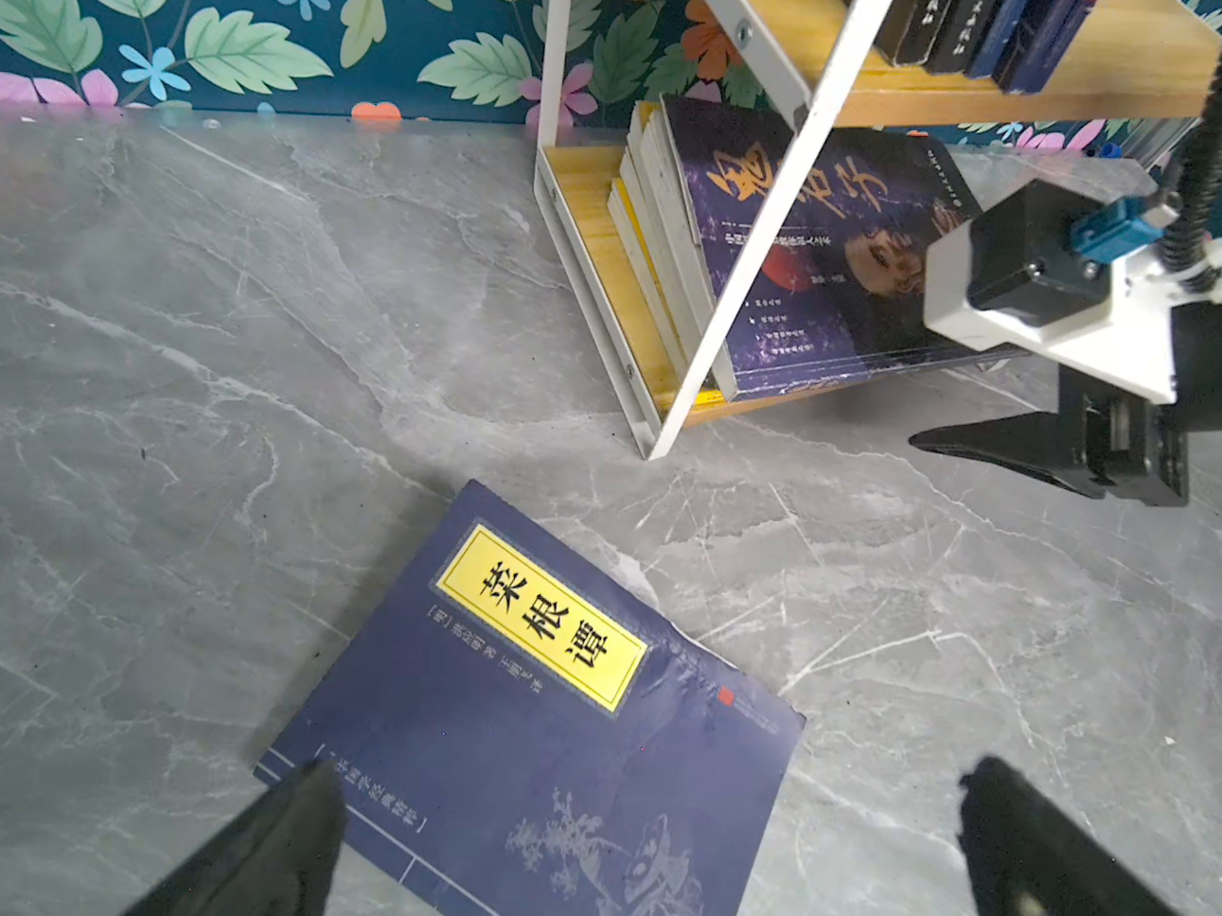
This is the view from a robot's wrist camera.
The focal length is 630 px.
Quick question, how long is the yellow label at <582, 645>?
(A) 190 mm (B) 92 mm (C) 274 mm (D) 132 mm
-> B
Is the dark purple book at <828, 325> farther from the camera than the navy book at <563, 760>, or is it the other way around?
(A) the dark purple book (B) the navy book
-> A
